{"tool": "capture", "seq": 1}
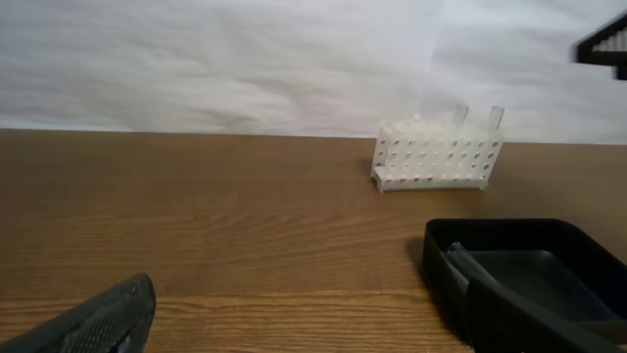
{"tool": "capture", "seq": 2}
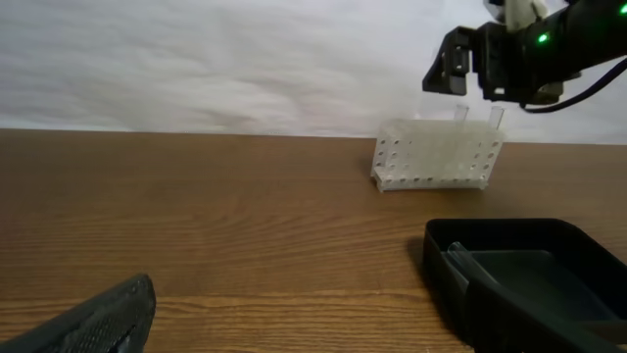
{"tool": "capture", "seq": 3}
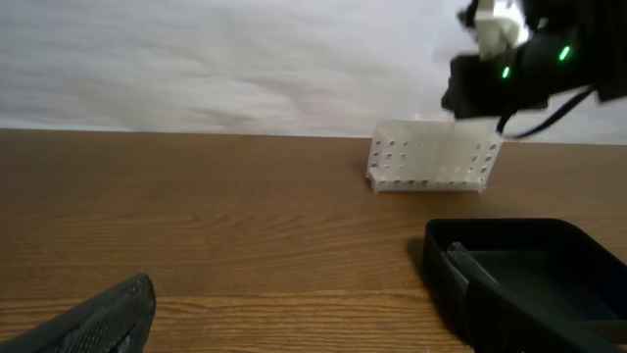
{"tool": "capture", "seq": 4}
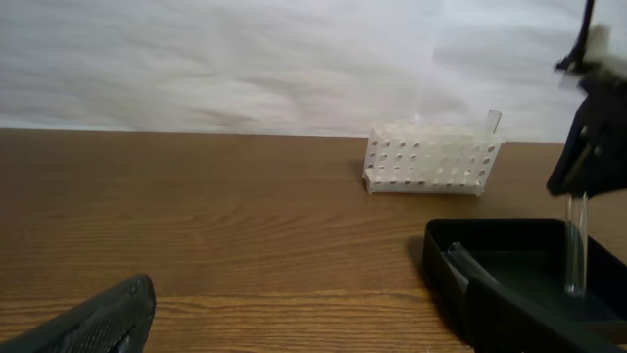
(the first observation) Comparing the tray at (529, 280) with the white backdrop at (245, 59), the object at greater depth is the white backdrop.
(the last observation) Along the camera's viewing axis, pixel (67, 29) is 514 millimetres out.
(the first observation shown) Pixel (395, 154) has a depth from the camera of 450 millimetres.
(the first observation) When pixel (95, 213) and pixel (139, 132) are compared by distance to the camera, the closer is pixel (95, 213).
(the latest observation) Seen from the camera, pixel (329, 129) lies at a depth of 637 millimetres.
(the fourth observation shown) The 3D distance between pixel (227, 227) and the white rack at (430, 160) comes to 299 millimetres.
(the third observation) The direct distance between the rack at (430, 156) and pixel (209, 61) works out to 399 millimetres.
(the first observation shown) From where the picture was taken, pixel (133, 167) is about 496 millimetres away.
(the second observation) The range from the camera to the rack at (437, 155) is 460 millimetres.
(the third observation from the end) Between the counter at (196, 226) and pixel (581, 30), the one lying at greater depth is the counter at (196, 226).
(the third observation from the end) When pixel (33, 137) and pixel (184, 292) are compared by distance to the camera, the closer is pixel (184, 292).
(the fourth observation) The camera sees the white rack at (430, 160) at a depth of 462 millimetres.
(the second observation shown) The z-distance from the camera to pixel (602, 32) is 246 millimetres.
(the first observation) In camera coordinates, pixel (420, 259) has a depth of 360 millimetres.
